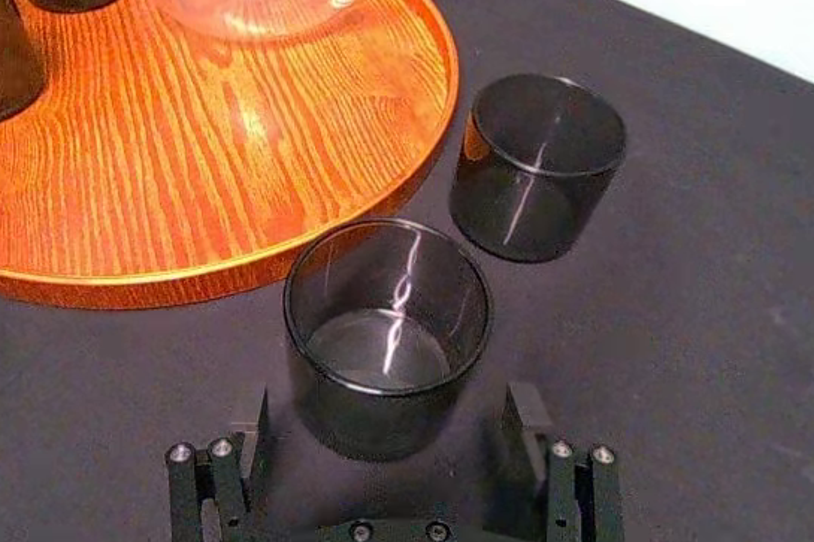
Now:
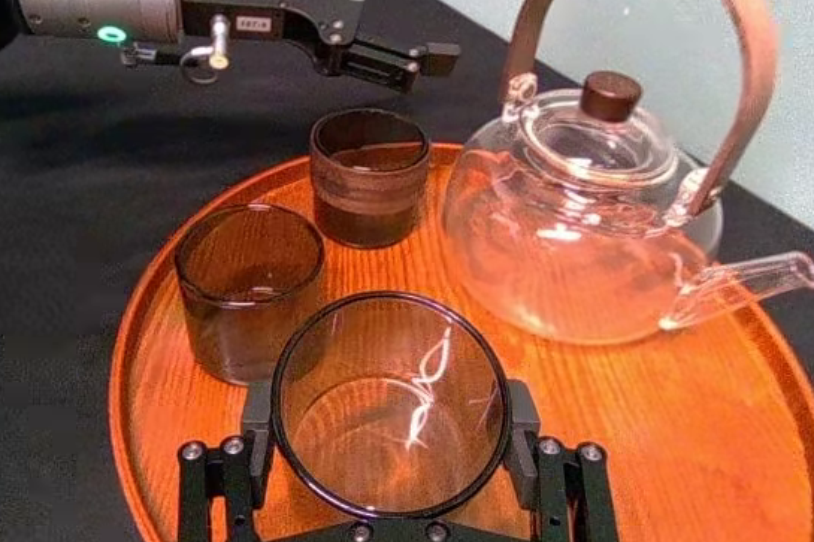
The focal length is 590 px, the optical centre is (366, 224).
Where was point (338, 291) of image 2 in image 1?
[66, 52]
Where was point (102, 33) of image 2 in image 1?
out of view
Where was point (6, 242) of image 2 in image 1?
out of view
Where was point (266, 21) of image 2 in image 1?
out of view
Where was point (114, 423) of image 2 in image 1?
out of view
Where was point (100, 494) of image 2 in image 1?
out of view
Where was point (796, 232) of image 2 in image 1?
out of view
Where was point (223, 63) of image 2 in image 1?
out of view
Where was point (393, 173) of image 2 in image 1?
out of view
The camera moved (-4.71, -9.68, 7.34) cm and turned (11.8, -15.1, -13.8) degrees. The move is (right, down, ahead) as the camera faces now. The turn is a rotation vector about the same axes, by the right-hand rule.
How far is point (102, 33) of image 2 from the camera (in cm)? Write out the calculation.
Match in image 1: out of view, so can't triangulate
Estimated depth ~ 30.8 cm
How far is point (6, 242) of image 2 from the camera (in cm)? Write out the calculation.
Match in image 1: out of view, so can't triangulate
Estimated depth ~ 35.3 cm
